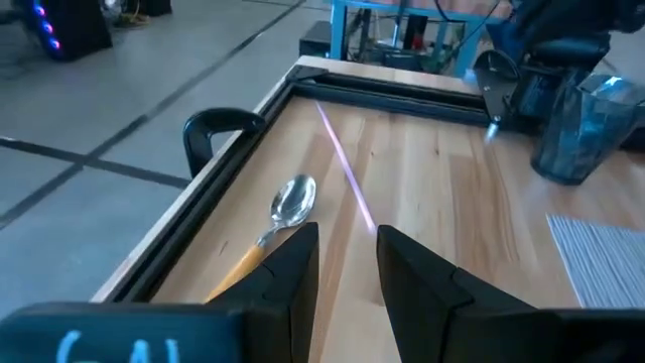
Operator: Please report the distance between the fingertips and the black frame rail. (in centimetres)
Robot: 44.9
